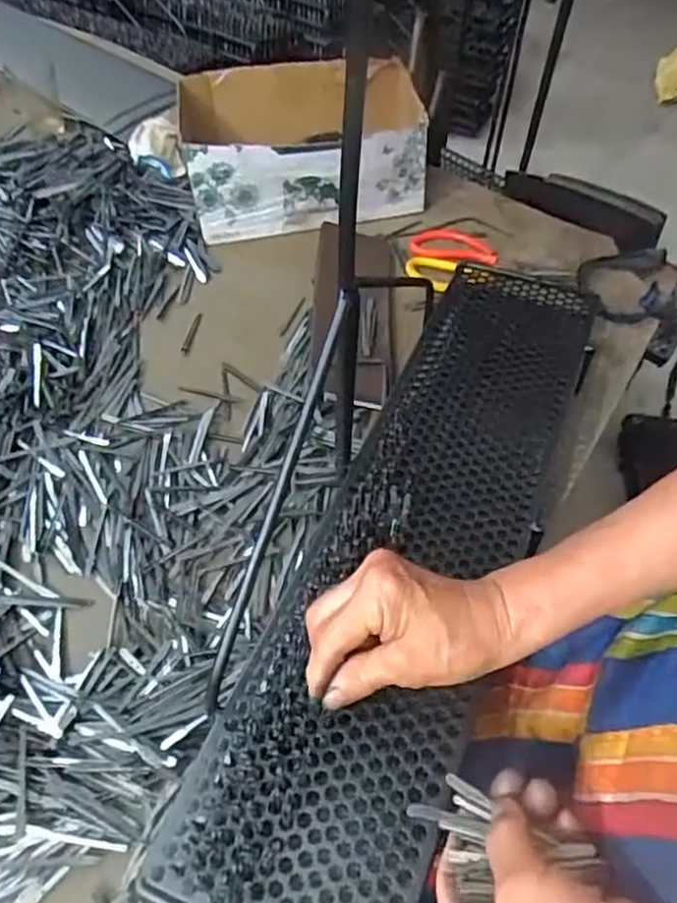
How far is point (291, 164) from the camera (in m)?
0.78
